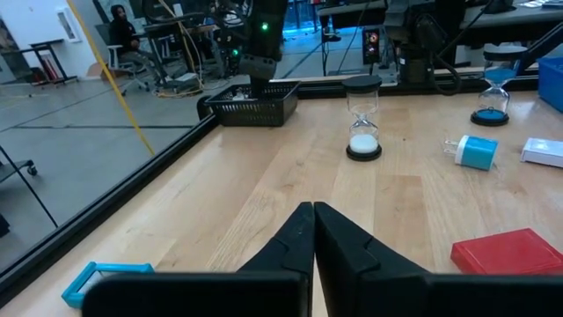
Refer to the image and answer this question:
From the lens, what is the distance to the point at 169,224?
1.017 feet

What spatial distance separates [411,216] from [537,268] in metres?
0.096

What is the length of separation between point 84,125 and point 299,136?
3.960m

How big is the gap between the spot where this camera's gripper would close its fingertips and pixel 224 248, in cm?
18.2

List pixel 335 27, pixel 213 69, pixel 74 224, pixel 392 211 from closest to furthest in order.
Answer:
1. pixel 392 211
2. pixel 74 224
3. pixel 335 27
4. pixel 213 69

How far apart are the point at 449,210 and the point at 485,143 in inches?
3.79

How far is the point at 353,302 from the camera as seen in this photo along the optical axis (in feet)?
0.200

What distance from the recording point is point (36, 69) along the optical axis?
17.163 feet

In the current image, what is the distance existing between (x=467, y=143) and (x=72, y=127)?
4.278m

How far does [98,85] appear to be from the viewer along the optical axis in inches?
201.24

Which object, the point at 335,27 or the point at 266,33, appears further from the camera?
the point at 335,27

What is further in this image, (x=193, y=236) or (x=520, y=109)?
(x=520, y=109)

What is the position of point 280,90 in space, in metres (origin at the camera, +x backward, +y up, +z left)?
(-0.577, 0.144, 0.007)

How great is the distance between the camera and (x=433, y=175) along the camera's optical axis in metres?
0.320

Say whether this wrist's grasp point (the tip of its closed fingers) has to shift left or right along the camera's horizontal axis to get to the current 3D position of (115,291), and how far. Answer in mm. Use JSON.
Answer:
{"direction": "left", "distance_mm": 31}

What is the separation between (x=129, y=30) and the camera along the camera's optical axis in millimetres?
3760

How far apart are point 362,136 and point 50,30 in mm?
6729

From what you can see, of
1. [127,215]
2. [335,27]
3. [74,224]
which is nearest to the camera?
[74,224]

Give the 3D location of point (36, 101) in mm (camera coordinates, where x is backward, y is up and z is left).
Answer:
(-5077, 1076, 4456)

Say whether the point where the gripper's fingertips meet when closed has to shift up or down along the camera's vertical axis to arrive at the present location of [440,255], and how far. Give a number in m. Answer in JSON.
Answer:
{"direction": "down", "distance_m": 0.057}

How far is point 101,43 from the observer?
404.2 centimetres

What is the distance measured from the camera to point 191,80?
13.206ft

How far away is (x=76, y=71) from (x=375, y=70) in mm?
6566

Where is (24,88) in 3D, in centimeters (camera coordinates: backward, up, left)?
(-534.0, 138.1, 491.5)

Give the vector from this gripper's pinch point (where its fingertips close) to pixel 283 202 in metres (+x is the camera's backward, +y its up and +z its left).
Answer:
(-0.208, -0.026, 0.010)

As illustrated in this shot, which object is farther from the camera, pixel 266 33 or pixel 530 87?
pixel 530 87

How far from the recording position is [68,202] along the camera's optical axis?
199.3 cm
